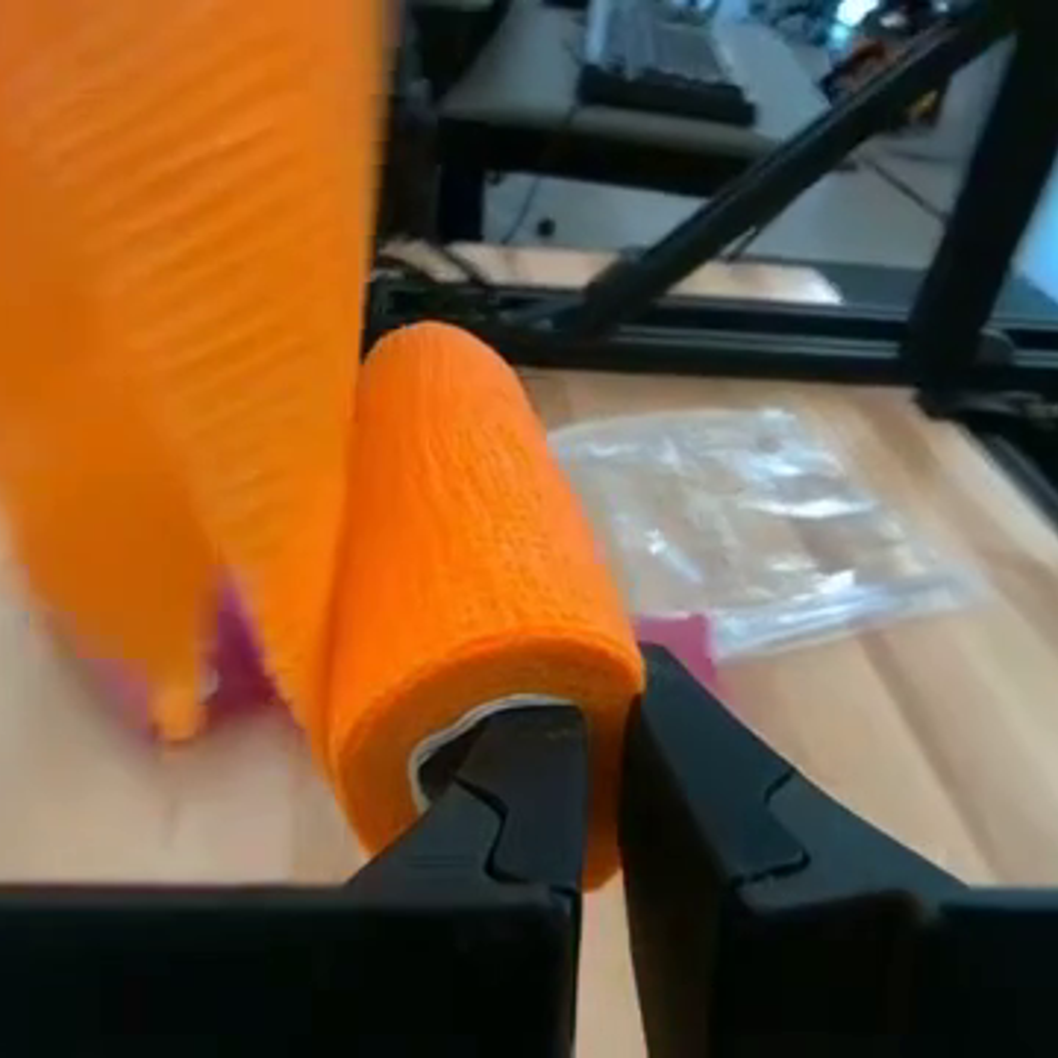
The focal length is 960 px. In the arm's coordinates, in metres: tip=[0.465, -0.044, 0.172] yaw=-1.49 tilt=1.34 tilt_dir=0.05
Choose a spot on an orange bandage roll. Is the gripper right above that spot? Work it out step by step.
Orange bandage roll: pixel (483, 621)
Spot straight below the gripper: (595, 703)
Offset right in the image: about -0.014 m
Offset up in the image: about -0.008 m (measured in the arm's xy plane; from this camera angle, the point appears above the landing spot)
Image right, in the arm's axes = (cos(yaw), sin(yaw)) = (cos(-1.49), sin(-1.49)) = (0.081, -0.997)
Image up, in the arm's axes = (-sin(yaw), cos(yaw)) = (0.997, 0.081)
Move = offset right * image right + offset up * image up = -0.014 * (0.081, -0.997) + (-0.008) * (0.997, 0.081) = (-0.009, 0.013) m
New position = tip + move = (0.465, -0.044) + (-0.009, 0.013) = (0.456, -0.031) m
Length of the move = sqrt((-0.009)^2 + 0.013^2) = 0.016 m
Lined up (within 0.02 m)? 0.016 < 0.02, so yes
